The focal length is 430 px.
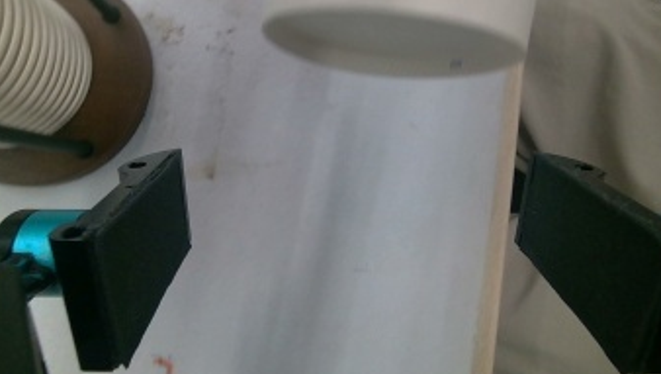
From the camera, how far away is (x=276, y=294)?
0.673 feet

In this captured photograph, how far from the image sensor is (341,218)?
0.21 metres

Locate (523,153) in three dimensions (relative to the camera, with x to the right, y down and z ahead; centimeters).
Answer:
(17.3, -3.0, 38.7)

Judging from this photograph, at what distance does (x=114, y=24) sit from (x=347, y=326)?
7.11 inches

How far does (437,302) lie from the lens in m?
0.21

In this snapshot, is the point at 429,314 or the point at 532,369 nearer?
the point at 429,314

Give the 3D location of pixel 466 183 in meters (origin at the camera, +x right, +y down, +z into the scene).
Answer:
(0.068, -0.002, 0.217)

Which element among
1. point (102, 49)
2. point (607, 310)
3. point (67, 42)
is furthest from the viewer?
point (102, 49)

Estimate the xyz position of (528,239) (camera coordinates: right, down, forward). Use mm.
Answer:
(51, 14, 112)

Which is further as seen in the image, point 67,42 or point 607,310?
point 67,42

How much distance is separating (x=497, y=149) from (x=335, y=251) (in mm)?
98

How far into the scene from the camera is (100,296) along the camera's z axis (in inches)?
2.73

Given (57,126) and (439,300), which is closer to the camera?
(57,126)

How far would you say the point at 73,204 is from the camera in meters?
0.20

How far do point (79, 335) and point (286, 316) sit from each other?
0.14 meters

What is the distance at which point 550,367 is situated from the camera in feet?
1.11

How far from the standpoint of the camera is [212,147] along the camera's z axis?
205mm

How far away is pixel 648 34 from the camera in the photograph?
0.36 metres

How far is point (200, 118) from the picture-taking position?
0.672 ft

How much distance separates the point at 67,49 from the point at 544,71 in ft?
1.15

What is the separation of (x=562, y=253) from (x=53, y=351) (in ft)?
0.70

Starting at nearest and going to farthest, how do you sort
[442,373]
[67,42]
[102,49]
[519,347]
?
[67,42] < [102,49] < [442,373] < [519,347]

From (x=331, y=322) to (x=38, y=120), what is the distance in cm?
15.7
